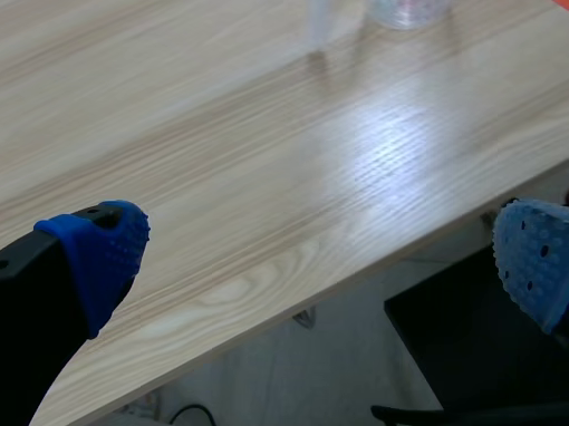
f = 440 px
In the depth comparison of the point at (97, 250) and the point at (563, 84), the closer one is the point at (97, 250).
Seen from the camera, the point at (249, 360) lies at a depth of 39.6 inches.
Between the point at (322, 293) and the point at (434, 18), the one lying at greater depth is the point at (434, 18).
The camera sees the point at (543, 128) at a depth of 11.9 inches.
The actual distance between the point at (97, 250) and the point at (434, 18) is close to 14.5 inches.
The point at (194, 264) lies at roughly 11.9 inches from the camera.
